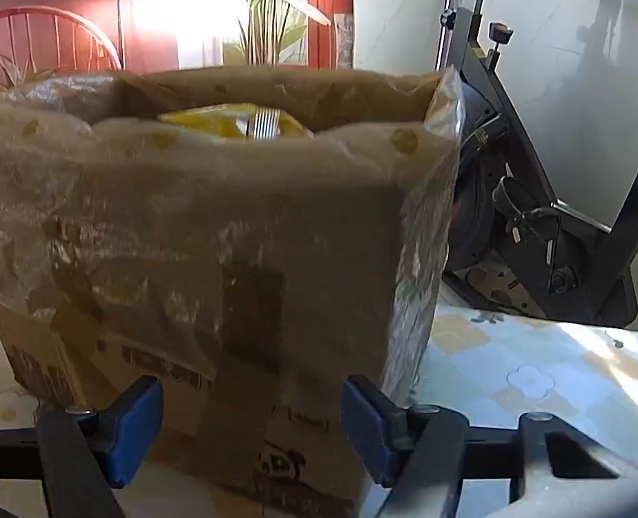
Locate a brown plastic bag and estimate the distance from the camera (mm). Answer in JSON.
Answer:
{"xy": [211, 247], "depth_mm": 205}

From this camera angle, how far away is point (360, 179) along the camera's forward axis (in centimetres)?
17.3

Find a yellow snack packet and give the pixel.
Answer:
(232, 124)

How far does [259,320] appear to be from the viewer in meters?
0.21

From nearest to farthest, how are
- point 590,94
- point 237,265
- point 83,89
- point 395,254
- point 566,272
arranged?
point 395,254
point 237,265
point 83,89
point 566,272
point 590,94

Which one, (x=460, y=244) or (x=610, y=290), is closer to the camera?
(x=610, y=290)

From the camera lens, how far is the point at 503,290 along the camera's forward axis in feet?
4.30

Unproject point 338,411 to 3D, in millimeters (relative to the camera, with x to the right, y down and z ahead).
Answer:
(10, 68, 225)

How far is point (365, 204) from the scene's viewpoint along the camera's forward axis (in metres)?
0.18

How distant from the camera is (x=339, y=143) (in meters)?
0.17

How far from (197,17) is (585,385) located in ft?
2.99

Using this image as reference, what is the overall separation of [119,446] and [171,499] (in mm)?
243

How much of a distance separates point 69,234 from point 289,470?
6.65 inches

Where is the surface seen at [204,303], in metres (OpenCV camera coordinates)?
(-0.050, 0.019, 0.223)

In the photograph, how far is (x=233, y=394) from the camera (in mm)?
245

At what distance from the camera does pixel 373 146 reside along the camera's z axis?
17.4 centimetres

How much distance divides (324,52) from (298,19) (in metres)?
0.10

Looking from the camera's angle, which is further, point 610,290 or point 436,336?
point 610,290

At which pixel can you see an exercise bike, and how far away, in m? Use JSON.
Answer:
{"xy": [634, 201], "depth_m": 0.780}

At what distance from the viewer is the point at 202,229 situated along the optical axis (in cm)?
20.2
